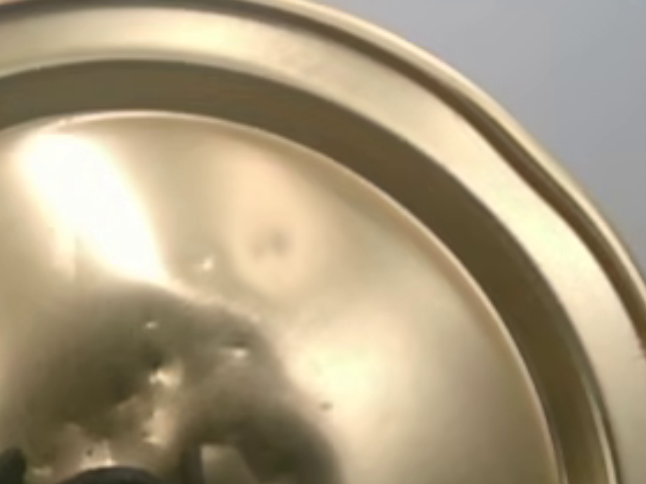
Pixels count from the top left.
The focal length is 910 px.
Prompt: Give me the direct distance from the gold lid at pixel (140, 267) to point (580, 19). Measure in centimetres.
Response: 40.6 centimeters

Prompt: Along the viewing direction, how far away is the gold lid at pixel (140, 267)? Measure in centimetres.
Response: 14.3 centimeters

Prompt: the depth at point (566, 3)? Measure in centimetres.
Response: 49.0 centimeters

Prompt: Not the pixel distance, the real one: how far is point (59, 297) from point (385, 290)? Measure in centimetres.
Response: 5.3 centimeters

